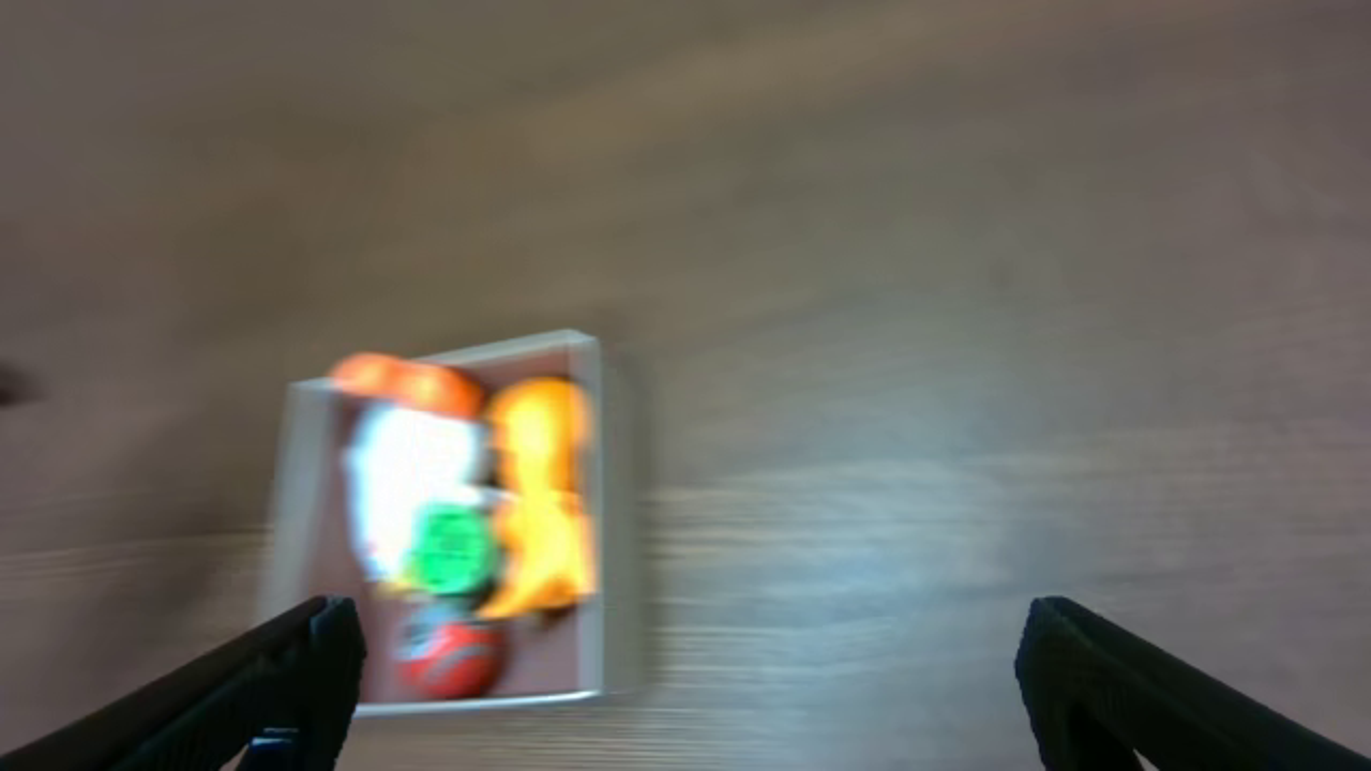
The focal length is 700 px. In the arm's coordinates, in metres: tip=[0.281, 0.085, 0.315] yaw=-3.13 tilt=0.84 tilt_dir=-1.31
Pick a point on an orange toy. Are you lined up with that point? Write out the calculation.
Orange toy: pixel (540, 410)
Spot straight below the gripper: (832, 657)
Error right in the picture: about -0.164 m
Error up in the picture: about 0.141 m
Picture right, in the arm's axes = (cos(yaw), sin(yaw)) = (cos(-3.13), sin(-3.13)) = (-1.000, -0.012)
Picture up, in the arm's axes = (-sin(yaw), cos(yaw)) = (0.012, -1.000)
Move = error right * picture right + error up * picture up = -0.164 * (-1.000, -0.012) + 0.141 * (0.012, -1.000) = (0.166, -0.139) m
Goal = tip + move = (0.281, 0.085) + (0.166, -0.139) = (0.447, -0.054) m
Distance to move = sqrt(0.166^2 + (-0.139)^2) = 0.217 m
Lined up (within 0.02 m)? 0.217 >= 0.02, so no
